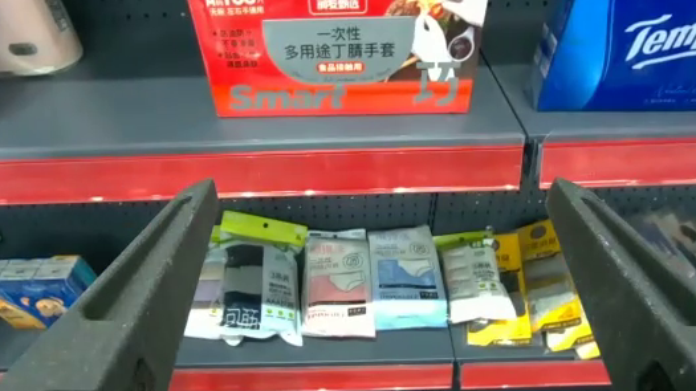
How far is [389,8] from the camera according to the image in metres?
0.351

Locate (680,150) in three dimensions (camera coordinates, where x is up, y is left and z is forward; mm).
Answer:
(41, -305, 392)

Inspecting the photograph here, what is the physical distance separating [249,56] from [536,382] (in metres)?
0.689

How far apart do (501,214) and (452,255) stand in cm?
14.4

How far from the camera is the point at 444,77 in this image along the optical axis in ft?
1.281

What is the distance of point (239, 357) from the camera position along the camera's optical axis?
0.685 meters

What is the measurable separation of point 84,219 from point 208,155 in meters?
0.549

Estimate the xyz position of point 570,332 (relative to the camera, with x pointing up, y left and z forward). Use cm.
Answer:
(-22.6, -36.9, 70.1)

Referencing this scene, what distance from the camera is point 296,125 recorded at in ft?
1.329

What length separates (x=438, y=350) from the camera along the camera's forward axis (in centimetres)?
69.5

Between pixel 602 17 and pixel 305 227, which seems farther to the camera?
pixel 305 227

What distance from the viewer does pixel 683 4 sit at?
0.340 metres

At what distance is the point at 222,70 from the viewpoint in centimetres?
38.3

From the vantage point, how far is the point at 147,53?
528 millimetres

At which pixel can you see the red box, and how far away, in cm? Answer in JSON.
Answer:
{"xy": [341, 44], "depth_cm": 36.9}

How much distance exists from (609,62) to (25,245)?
3.191 feet

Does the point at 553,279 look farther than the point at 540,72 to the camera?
Yes

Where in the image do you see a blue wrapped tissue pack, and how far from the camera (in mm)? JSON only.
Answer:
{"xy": [652, 37], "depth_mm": 360}

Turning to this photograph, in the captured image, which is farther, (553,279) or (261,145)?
(553,279)
